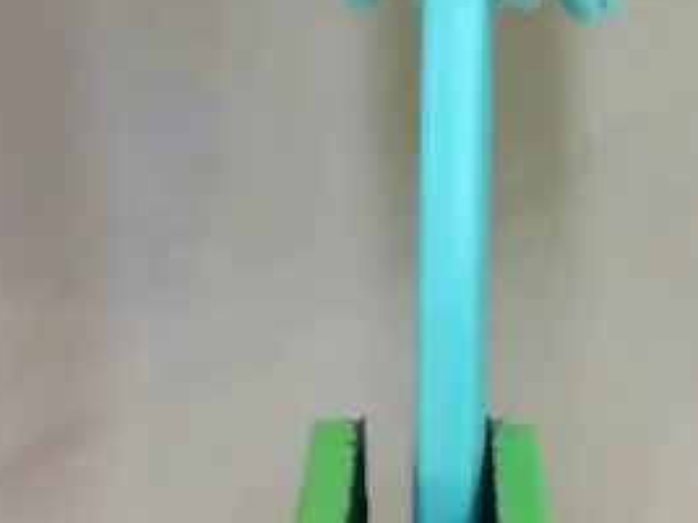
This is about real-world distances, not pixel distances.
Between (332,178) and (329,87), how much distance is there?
0.036 m

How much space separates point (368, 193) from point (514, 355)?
79 millimetres

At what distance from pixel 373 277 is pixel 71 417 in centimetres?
12.3

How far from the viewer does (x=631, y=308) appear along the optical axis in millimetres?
330

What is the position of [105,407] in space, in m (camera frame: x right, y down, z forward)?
(-0.089, 0.053, 0.335)

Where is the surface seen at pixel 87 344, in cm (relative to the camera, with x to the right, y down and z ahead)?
(-9.7, 3.1, 34.0)

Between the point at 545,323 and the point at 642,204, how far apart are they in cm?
5.8

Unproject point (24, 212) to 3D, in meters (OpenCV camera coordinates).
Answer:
(-0.126, -0.018, 0.352)

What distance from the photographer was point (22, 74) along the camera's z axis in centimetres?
36.3

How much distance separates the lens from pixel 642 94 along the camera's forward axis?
13.58 inches

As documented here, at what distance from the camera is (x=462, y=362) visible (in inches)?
5.31

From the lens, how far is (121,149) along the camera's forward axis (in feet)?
1.162

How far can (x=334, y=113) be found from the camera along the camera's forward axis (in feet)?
1.151

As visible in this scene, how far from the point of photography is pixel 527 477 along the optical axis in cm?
12.7

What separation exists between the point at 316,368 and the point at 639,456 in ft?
0.390

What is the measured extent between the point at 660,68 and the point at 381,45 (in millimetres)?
109

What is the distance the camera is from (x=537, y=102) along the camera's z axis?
1.138 ft

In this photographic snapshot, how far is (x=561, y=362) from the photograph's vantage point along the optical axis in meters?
0.328
